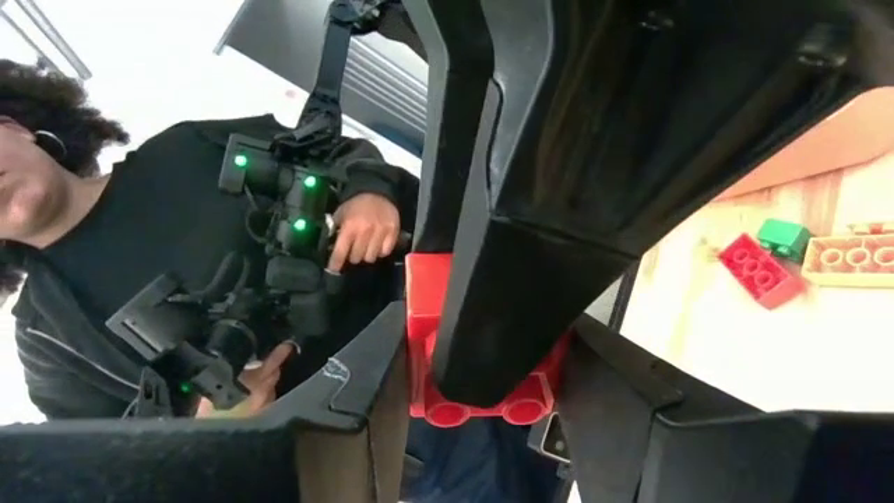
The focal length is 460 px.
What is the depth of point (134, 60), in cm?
268.0
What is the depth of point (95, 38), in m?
2.614
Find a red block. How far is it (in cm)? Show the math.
Position in the image: (761, 274)
Endpoints: (731, 243), (788, 300)
Size in pixels = sqrt((788 - 731)^2 + (300 - 243)^2) = 81 px
True size: about 6.3 cm
Depth = focal length * true size / size in pixels = 460 * 6.3 / 81 = 35.8 cm
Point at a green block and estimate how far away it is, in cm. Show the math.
Position in the image: (784, 236)
Endpoints: (777, 256), (788, 223)
Size in pixels = sqrt((788 - 777)^2 + (256 - 223)^2) = 35 px
True size: about 2.8 cm
Depth = focal length * true size / size in pixels = 460 * 2.8 / 35 = 36.8 cm
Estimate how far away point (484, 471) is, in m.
0.719
